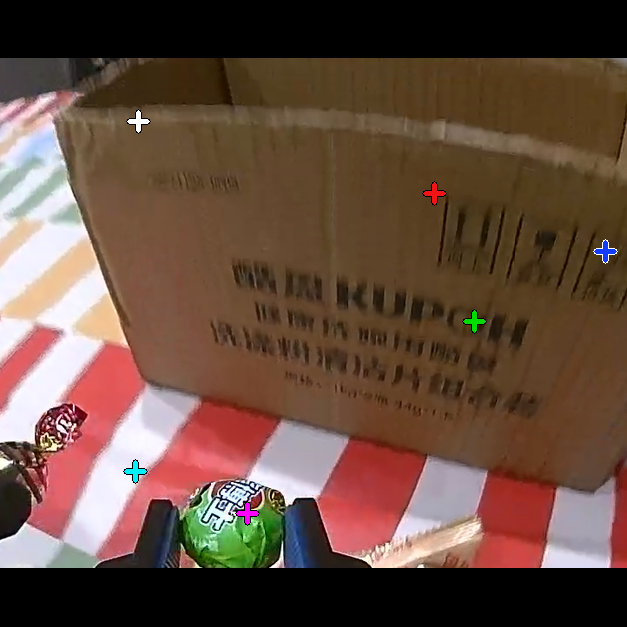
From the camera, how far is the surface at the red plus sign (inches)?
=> roughly 5.7 inches
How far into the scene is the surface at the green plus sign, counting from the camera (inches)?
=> roughly 6.7 inches
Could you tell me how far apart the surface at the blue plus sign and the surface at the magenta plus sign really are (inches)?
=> roughly 4.7 inches
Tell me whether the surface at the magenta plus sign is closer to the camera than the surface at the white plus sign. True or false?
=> true
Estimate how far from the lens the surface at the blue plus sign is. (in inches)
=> roughly 5.3 inches
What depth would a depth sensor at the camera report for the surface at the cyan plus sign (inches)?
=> roughly 9.1 inches
